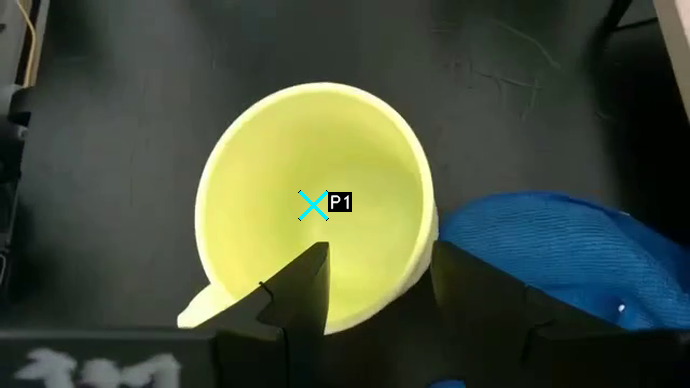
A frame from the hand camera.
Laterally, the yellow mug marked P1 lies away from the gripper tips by 1.1 inches to the left.
